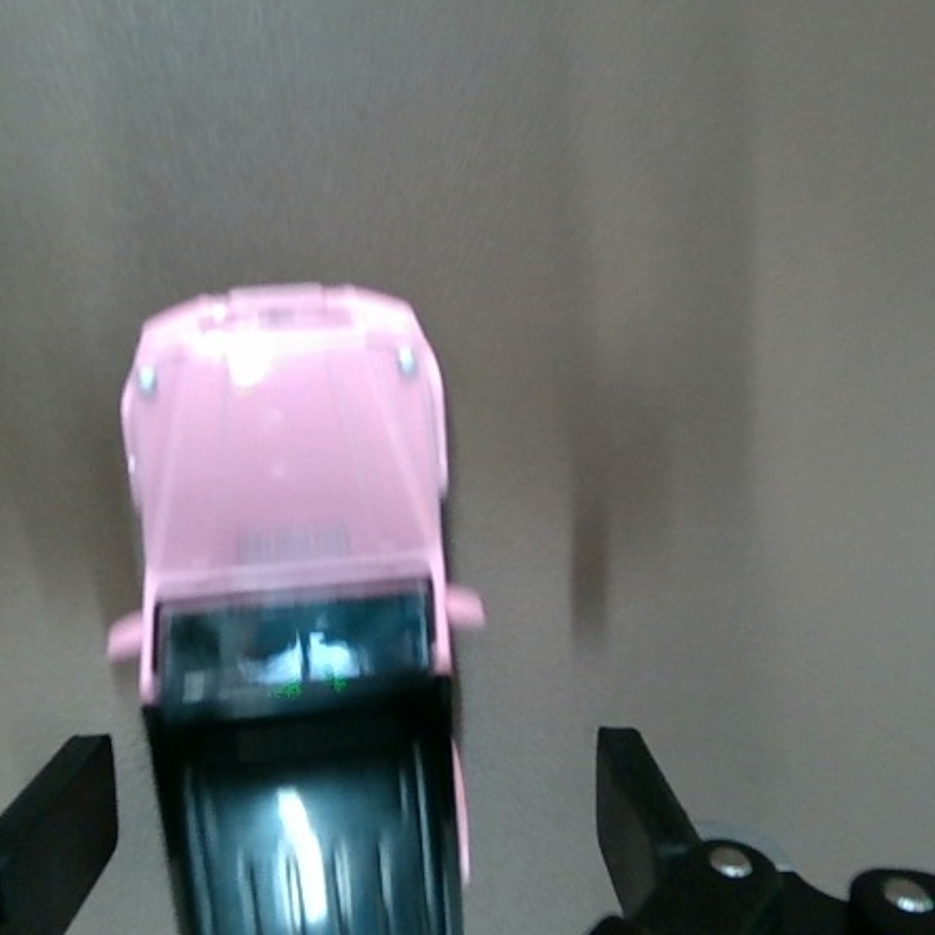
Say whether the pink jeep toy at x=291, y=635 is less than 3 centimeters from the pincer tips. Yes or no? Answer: No
